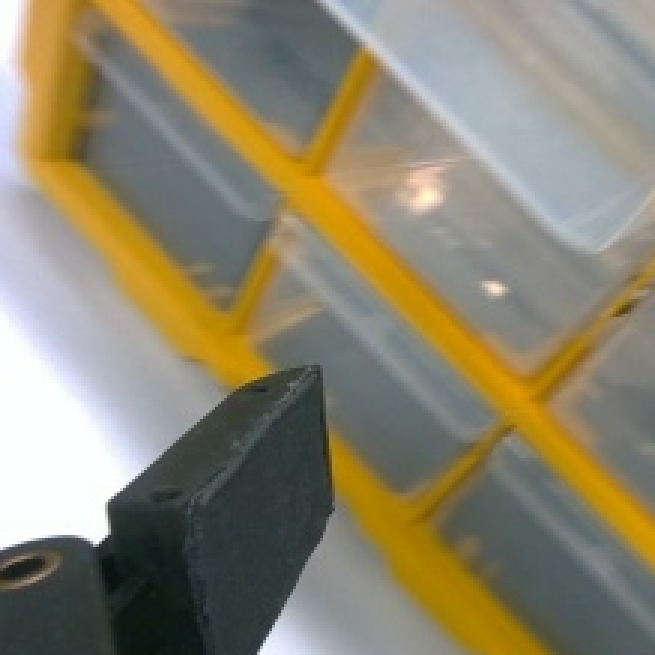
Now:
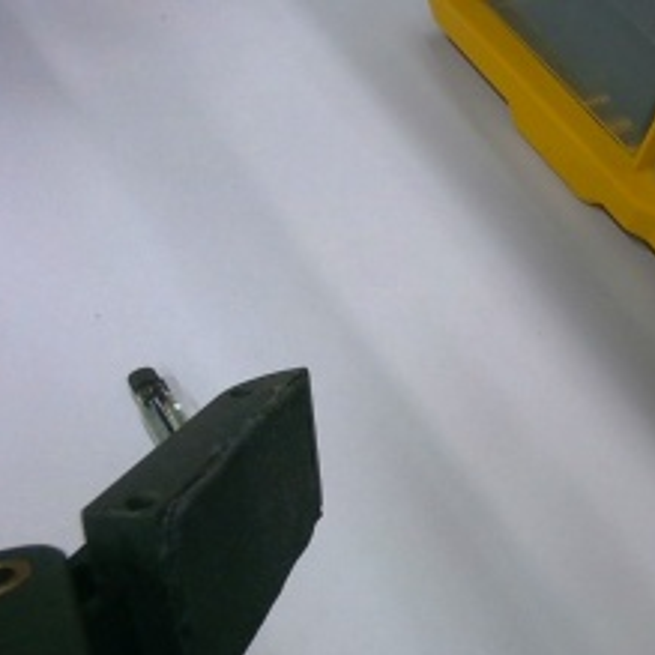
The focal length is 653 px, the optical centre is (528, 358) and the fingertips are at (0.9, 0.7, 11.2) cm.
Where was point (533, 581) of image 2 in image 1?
out of view
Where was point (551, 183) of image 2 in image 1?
[152, 340]
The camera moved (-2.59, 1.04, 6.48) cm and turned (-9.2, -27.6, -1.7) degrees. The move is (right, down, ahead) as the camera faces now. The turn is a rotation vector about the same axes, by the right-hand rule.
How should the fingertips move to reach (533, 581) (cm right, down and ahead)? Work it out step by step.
Match in image 1: out of view, so can't triangulate
Depth by eye ≈ 19.4 cm
Right of the camera = (x − centre x) × depth / focal length = (533 − 528) × 19.4 / 653 = 0.1 cm
Down from the camera = (y − centre y) × depth / focal length = (581 − 358) × 19.4 / 653 = 6.6 cm
From the fingertips = (right, down, depth) − fingertips = (0.1, 6.6, 19.4) − (0.9, 0.7, 11.2) = (-0.8, 5.9, 8.2) cm
Is that point where the fingertips would close? no
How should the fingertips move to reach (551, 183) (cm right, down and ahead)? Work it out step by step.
Match in image 1: (152, 340)
Lens distortion: small
Without the rotation = (152, 340) rotated by (9.2, 27.6, 1.7) degrees = (501, 236)
Shift in y = 236 − 183 = 53 px
Pixels from centre = 236 − 358 = -122 px
Depth = (focal length × move down − pixels from centre × move ahead) / shift = (653 × 1.04 − (-122) × 6.48) / 53 = (679.12 − (-790.56)) / 53 = 1469.68 / 53 = 27.7 cm
Right of the camera = (x − centre x) × depth / focal length = (551 − 528) × 27.7 / 653 = 1.0 cm
Down from the camera = (y − centre y) × depth / focal length = (183 − 358) × 27.7 / 653 = -7.4 cm
From the fingertips = (right, down, depth) − fingertips = (1.0, -7.4, 27.7) − (0.9, 0.7, 11.2) = (0.1, -8.1, 16.5) cm
Is that point where the fingertips would close? no
